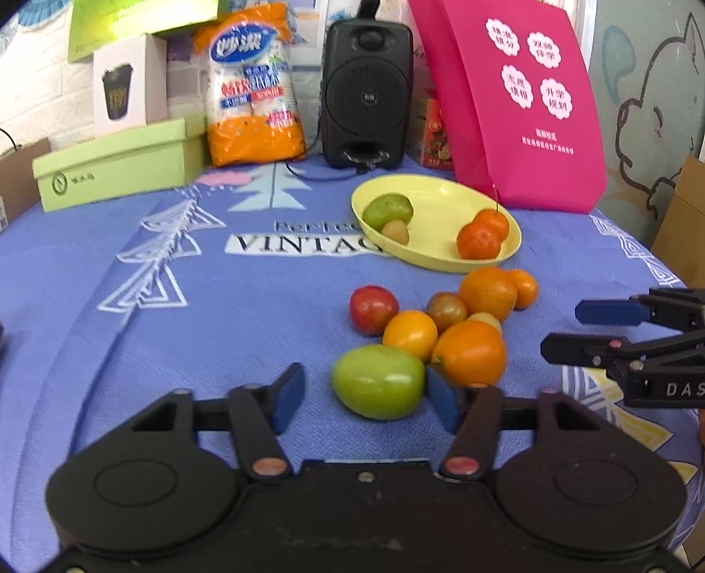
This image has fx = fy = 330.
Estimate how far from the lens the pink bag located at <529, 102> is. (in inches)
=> 15.5 in
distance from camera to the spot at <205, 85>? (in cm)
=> 38.2 cm
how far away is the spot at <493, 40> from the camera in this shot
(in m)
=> 0.364 m
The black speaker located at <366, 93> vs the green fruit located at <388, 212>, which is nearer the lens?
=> the green fruit
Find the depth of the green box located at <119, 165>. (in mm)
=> 333 mm
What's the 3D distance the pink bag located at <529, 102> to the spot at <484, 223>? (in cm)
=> 28.4 cm
